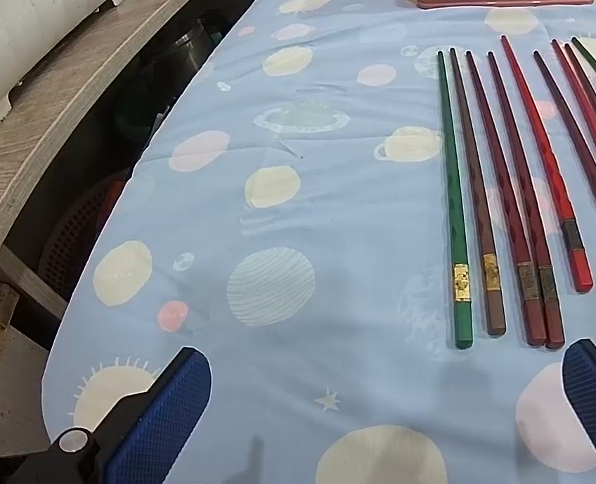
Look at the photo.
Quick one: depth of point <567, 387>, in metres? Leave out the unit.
0.099
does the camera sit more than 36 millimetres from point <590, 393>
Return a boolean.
true
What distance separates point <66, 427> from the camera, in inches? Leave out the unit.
8.1
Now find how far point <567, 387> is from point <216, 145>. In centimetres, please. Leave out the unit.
27.4
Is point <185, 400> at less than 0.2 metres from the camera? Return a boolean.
true
